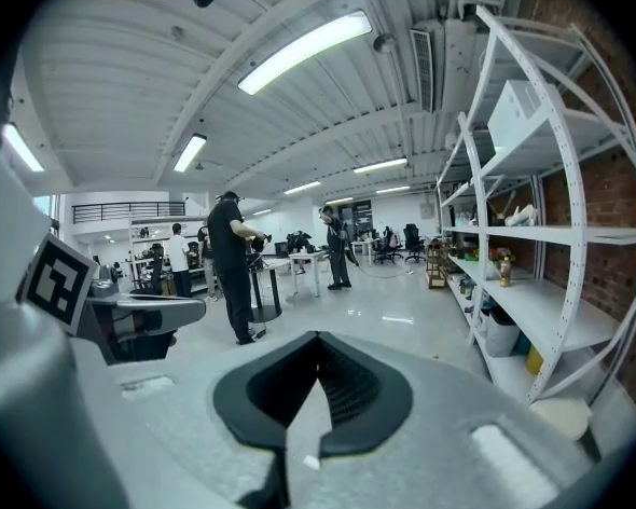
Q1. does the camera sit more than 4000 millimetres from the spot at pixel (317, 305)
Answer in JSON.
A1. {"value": false}

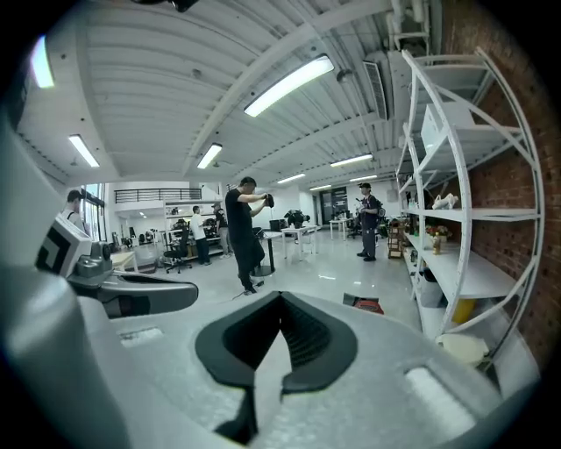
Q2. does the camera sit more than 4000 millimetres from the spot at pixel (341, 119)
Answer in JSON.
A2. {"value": false}

